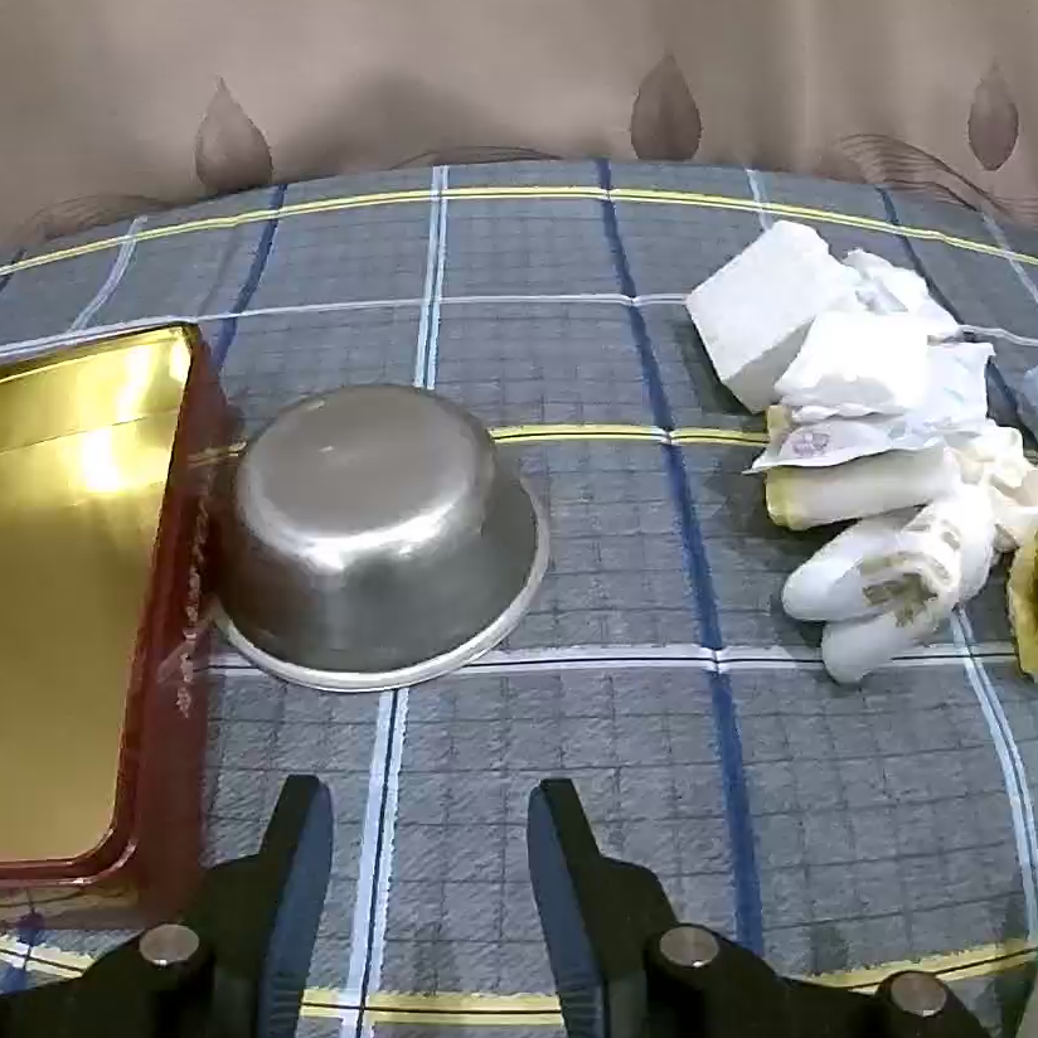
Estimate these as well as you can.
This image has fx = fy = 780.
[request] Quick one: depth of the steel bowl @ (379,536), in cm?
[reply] The depth is 23.6 cm.
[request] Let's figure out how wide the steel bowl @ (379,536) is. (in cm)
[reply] Maybe 11.4 cm.
